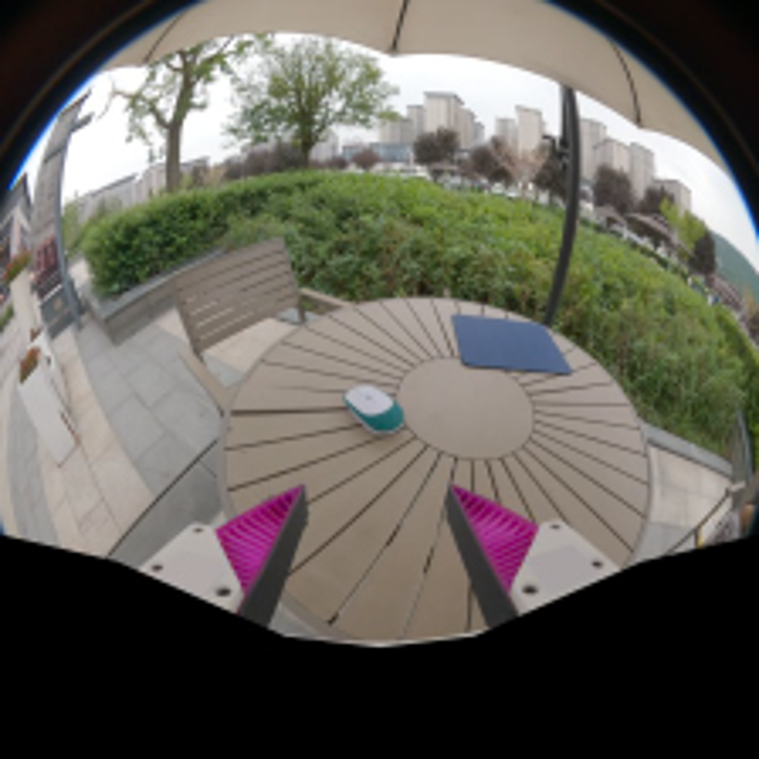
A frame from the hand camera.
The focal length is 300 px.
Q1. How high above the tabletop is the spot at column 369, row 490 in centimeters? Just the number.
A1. 0.0

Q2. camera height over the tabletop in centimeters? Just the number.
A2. 32.4

